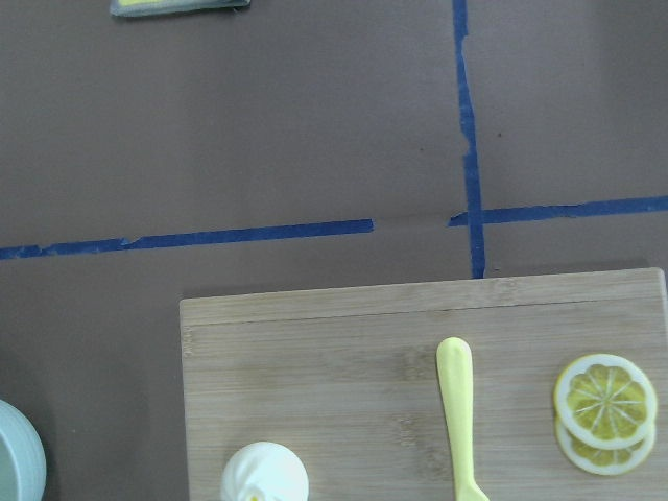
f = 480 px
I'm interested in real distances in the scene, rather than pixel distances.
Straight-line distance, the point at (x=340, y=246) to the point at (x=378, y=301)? About 0.051 metres.
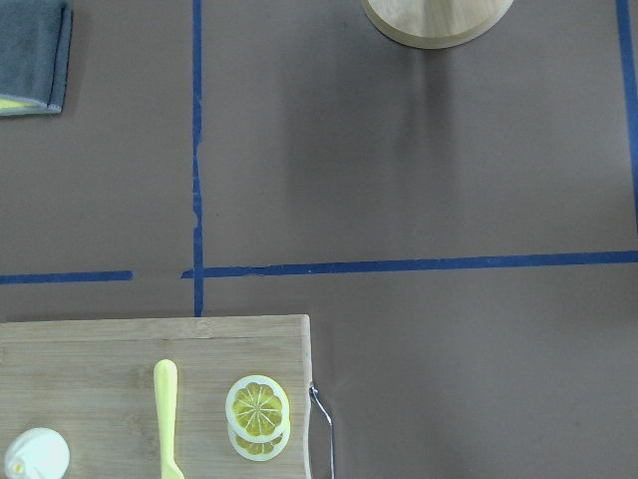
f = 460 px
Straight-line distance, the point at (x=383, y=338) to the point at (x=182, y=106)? About 0.306 metres.
